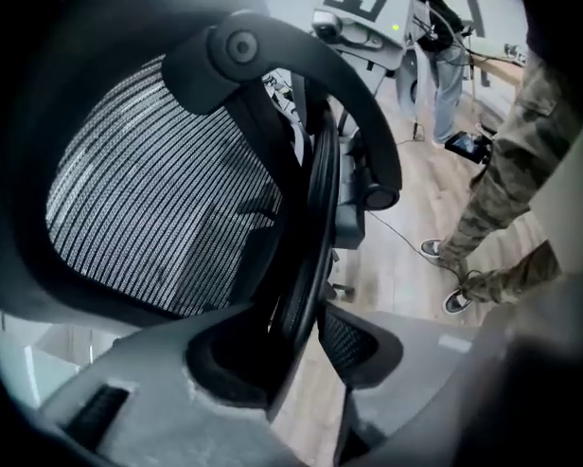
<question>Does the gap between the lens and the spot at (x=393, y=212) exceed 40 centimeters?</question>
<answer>yes</answer>
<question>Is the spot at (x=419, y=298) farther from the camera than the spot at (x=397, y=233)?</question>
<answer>no</answer>
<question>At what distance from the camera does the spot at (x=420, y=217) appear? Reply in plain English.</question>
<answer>That's 74.5 centimeters.</answer>
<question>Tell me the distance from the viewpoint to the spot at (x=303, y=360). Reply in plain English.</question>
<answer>80.5 centimeters or so.</answer>
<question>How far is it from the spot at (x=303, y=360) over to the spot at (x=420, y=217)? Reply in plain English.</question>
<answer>My estimate is 126.2 centimeters.</answer>
